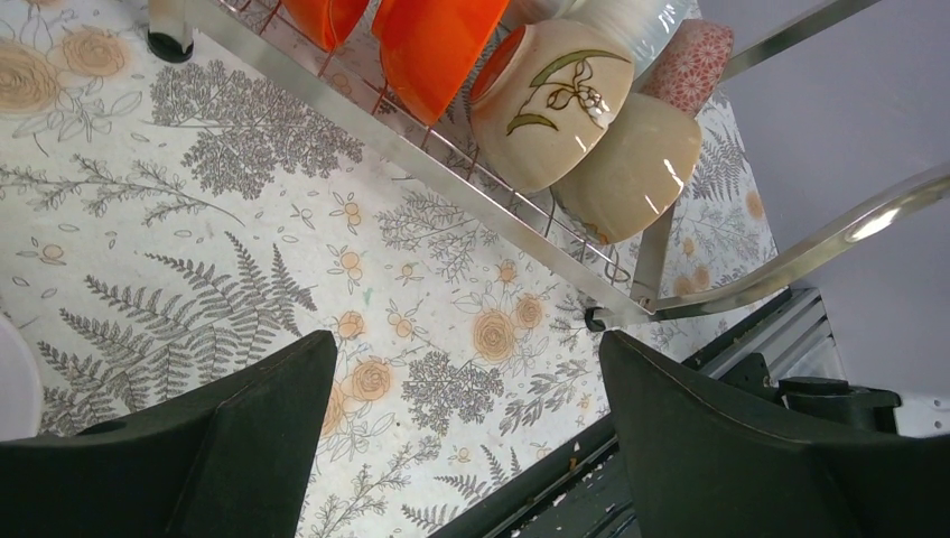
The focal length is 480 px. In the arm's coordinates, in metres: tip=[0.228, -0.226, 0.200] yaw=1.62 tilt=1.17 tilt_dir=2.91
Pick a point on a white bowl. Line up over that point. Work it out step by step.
White bowl: at (28, 397)
Going straight down, the gripper lands at: (309, 357)
Gap right in the picture ≈ -0.123 m
Gap up in the picture ≈ -0.021 m
Picture right, in the arm's axes = (cos(yaw), sin(yaw)) = (cos(1.62), sin(1.62)) = (-0.049, 0.999)
Picture up, in the arm's axes = (-sin(yaw), cos(yaw)) = (-0.999, -0.049)
Move = gap right · picture right + gap up · picture up = -0.123 · (-0.049, 0.999) + (-0.021) · (-0.999, -0.049) = (0.027, -0.122) m
Goal = tip + move = (0.228, -0.226) + (0.027, -0.122) = (0.255, -0.348) m
Length of the move = √(0.027² + (-0.122)²) = 0.125 m
Already lined up (within 0.02 m)? 0.125 ≥ 0.02, so no
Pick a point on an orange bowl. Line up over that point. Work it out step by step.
Orange bowl: at (434, 33)
Going straight down, the gripper lands at: (309, 357)
Gap right in the picture ≈ 0.023 m
Gap up in the picture ≈ 0.169 m
Picture right, in the arm's axes = (cos(yaw), sin(yaw)) = (cos(1.62), sin(1.62)) = (-0.049, 0.999)
Picture up, in the arm's axes = (-sin(yaw), cos(yaw)) = (-0.999, -0.049)
Move = gap right · picture right + gap up · picture up = 0.023 · (-0.049, 0.999) + 0.169 · (-0.999, -0.049) = (-0.170, 0.015) m
Goal = tip + move = (0.228, -0.226) + (-0.170, 0.015) = (0.058, -0.211) m
Length of the move = √((-0.170)² + 0.015²) = 0.171 m
Already lined up (within 0.02 m)? 0.171 ≥ 0.02, so no
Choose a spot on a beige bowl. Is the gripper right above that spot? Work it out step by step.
Beige bowl: at (556, 77)
Going straight down, the gripper lands at: (309, 357)
Gap right in the picture ≈ 0.092 m
Gap up in the picture ≈ 0.156 m
Picture right, in the arm's axes = (cos(yaw), sin(yaw)) = (cos(1.62), sin(1.62)) = (-0.049, 0.999)
Picture up, in the arm's axes = (-sin(yaw), cos(yaw)) = (-0.999, -0.049)
Move = gap right · picture right + gap up · picture up = 0.092 · (-0.049, 0.999) + 0.156 · (-0.999, -0.049) = (-0.160, 0.084) m
Goal = tip + move = (0.228, -0.226) + (-0.160, 0.084) = (0.068, -0.142) m
Length of the move = √((-0.160)² + 0.084²) = 0.181 m
Lined up (within 0.02 m)? 0.181 ≥ 0.02, so no
